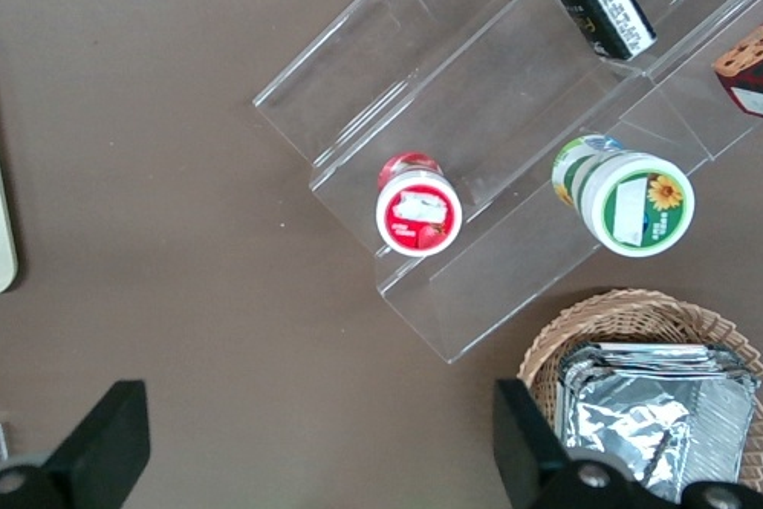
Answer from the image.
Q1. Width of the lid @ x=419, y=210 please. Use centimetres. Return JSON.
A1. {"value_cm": 5.4}

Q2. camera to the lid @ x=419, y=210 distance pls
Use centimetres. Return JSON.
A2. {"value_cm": 37.5}

